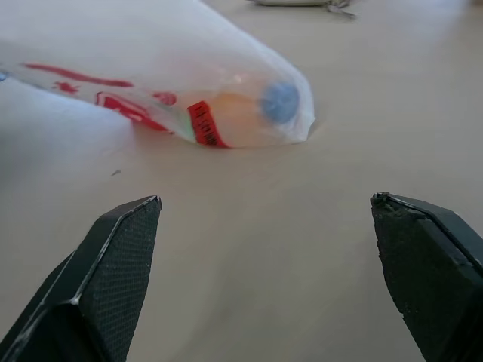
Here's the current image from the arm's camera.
I'm about to grab the blue cap. How wide is it?
about 1.1 in
Along the viewing direction, how far away is the blue cap?
about 8.1 in
